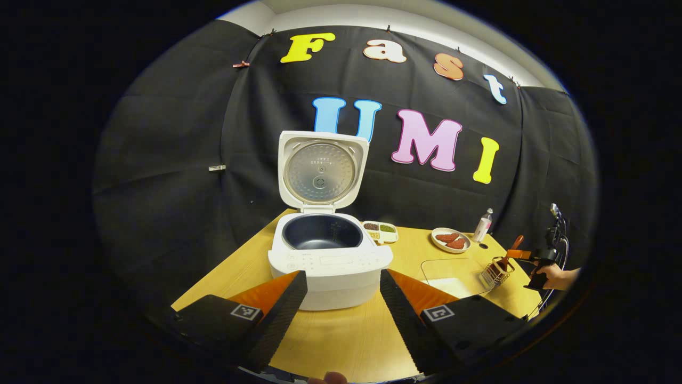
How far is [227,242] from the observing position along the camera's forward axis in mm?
836

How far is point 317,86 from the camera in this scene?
0.67 m

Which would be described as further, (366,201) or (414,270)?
(366,201)

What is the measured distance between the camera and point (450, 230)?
2.404 feet

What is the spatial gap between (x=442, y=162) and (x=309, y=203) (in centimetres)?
67.3

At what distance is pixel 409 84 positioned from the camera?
24.28 inches

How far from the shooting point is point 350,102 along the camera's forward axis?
0.69 meters

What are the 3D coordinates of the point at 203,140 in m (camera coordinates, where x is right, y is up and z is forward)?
(-0.684, 0.311, 0.592)

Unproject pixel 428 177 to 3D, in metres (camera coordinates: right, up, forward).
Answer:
(0.423, 0.104, 0.759)

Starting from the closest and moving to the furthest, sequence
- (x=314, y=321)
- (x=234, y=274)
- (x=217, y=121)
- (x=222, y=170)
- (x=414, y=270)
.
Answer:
1. (x=314, y=321)
2. (x=234, y=274)
3. (x=414, y=270)
4. (x=217, y=121)
5. (x=222, y=170)

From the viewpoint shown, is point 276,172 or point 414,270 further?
point 276,172

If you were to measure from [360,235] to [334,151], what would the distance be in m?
0.24

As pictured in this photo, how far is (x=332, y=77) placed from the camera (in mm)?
642

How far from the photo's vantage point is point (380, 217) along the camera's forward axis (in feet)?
2.80

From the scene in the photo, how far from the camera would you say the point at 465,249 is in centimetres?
55.0

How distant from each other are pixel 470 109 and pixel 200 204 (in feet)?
5.02

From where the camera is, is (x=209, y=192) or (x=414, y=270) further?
(x=209, y=192)

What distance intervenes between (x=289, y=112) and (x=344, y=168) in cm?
53.6

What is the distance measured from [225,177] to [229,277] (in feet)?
2.19

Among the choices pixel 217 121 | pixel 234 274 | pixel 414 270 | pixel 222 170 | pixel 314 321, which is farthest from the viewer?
pixel 222 170

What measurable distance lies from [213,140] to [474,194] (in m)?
1.46

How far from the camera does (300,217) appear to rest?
46.0 centimetres

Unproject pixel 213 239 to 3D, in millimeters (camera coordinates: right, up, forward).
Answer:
(-727, -279, 738)
